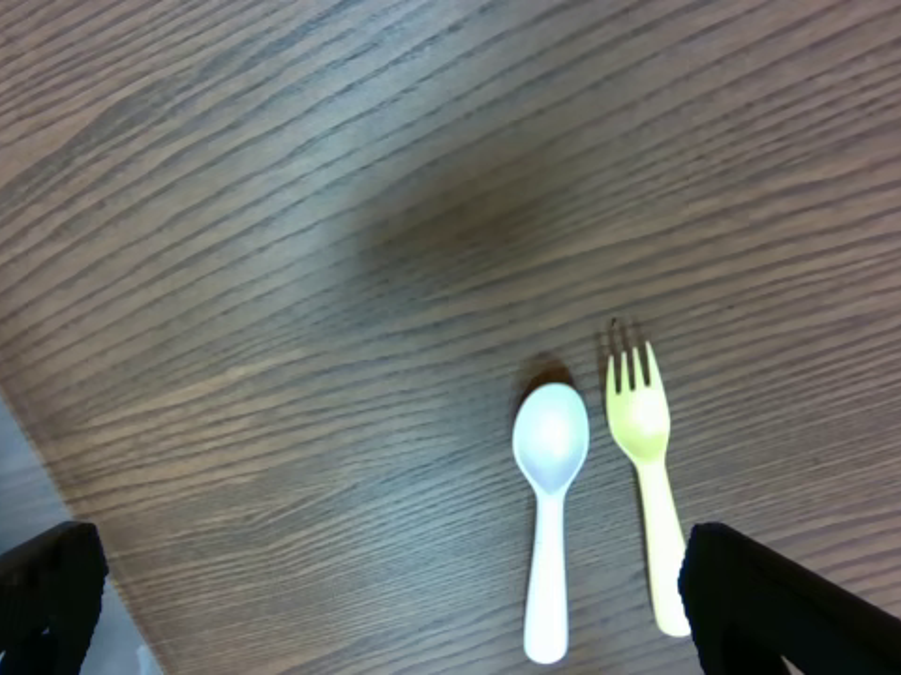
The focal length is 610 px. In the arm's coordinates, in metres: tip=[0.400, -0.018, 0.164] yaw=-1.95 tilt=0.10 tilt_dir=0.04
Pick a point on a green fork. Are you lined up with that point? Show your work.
Green fork: pixel (637, 404)
Going straight down, the gripper lands at: (401, 283)
Gap right in the picture ≈ 0.101 m
Gap up in the picture ≈ -0.048 m
Picture right, in the arm's axes = (cos(yaw), sin(yaw)) = (cos(-1.95), sin(-1.95)) = (-0.370, -0.929)
Picture up, in the arm's axes = (-sin(yaw), cos(yaw)) = (0.929, -0.370)
Move = gap right · picture right + gap up · picture up = 0.101 · (-0.370, -0.929) + (-0.048) · (0.929, -0.370) = (-0.082, -0.076) m
Goal = tip + move = (0.400, -0.018) + (-0.082, -0.076) = (0.318, -0.094) m
Length of the move = √((-0.082)² + (-0.076)²) = 0.112 m
Lined up (within 0.02 m)? 0.112 ≥ 0.02, so no
